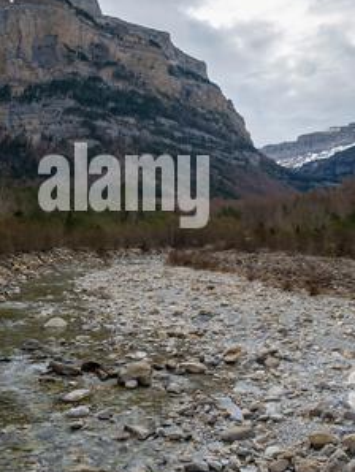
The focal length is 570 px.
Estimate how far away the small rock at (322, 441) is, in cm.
768.8
